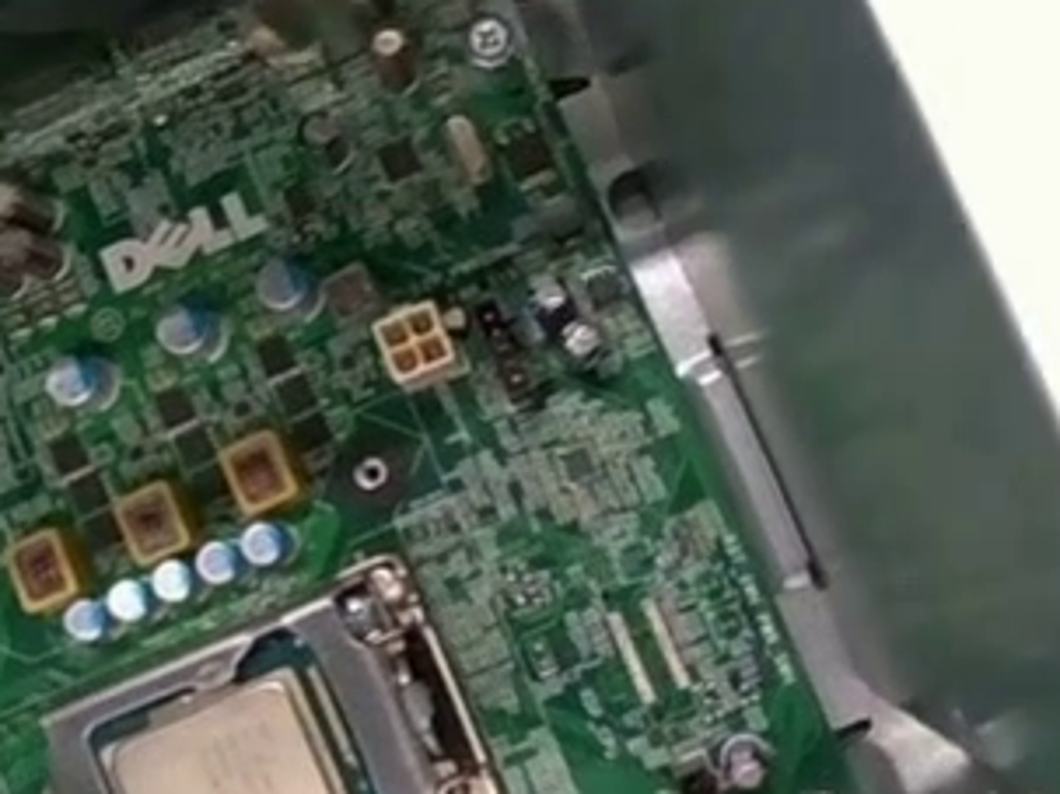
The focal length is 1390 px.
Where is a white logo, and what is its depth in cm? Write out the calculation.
Location: (201, 236)
Opposite edges: (105, 274), (250, 211)
Size in the image = sqrt((250 - 105)^2 + (274 - 211)^2) = 158 px
Physical size ≈ 2.5 cm
Depth = focal length * physical size / size in the image = 1390 * 2.5 / 158 = 22.0 cm
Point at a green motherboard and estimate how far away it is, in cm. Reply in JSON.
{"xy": [246, 655], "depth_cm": 21.1}
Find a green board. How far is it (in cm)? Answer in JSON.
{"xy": [540, 487], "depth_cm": 21.6}
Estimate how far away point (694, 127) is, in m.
0.156
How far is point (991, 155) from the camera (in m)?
0.075
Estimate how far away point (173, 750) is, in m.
0.210
